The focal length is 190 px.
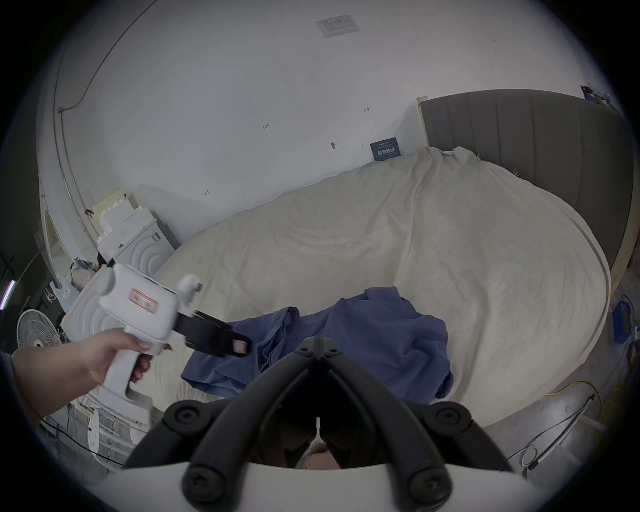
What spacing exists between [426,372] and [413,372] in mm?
15

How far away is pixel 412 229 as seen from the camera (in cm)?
38.6

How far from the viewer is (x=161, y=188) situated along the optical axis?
119.9 cm

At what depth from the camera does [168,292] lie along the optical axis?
17.1 cm

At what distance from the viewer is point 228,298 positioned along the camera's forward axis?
455mm

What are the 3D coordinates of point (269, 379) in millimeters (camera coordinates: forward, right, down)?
(62, -20, 48)

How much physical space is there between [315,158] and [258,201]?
50.8 cm

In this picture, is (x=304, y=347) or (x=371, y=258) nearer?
(x=304, y=347)

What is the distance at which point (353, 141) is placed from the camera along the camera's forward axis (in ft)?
3.358

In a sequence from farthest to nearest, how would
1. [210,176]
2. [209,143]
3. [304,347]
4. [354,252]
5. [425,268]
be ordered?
[210,176] → [209,143] → [354,252] → [425,268] → [304,347]

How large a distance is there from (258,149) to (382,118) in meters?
0.807

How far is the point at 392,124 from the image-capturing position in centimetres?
93.2

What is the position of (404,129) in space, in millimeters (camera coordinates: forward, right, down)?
(940, 527, -794)

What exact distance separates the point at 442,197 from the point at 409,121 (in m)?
0.868

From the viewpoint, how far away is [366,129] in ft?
3.186

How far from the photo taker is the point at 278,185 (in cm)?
120.5

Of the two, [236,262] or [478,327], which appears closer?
[478,327]

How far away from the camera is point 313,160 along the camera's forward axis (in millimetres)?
1105

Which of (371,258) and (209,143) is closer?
(371,258)

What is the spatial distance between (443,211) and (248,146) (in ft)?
3.888

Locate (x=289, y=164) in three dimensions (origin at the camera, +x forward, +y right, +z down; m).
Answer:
(1.123, -0.199, -0.597)

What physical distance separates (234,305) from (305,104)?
1.141m

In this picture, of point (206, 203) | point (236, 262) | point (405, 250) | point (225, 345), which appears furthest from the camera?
point (206, 203)
